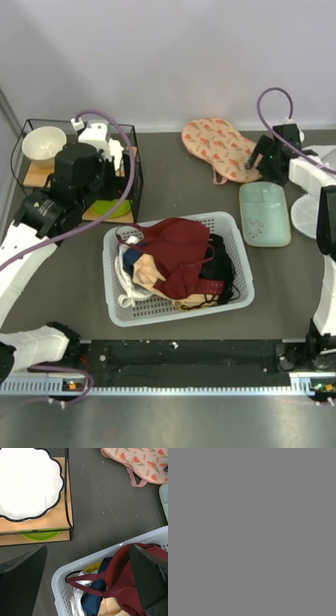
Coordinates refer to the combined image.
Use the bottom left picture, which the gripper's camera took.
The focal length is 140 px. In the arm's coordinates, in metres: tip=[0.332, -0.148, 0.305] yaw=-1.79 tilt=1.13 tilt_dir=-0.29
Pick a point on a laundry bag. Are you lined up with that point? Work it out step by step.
Laundry bag: at (139, 458)
Going straight down, the gripper lands at: (74, 560)
Error right in the picture ≈ 0.199 m
Error up in the picture ≈ 0.322 m
Picture right, in the arm's axes = (cos(yaw), sin(yaw)) = (cos(-1.79), sin(-1.79)) = (-0.217, -0.976)
Picture up, in the arm's axes = (-sin(yaw), cos(yaw)) = (0.976, -0.217)
Move = error right × picture right + error up × picture up = 0.199 × (-0.217, -0.976) + 0.322 × (0.976, -0.217) = (0.271, -0.264) m
Target = tip + move = (0.332, -0.148) + (0.271, -0.264) = (0.603, -0.412) m
Distance to move = √(0.271² + (-0.264)²) = 0.378 m
Lined up (within 0.02 m)? 0.378 ≥ 0.02, so no
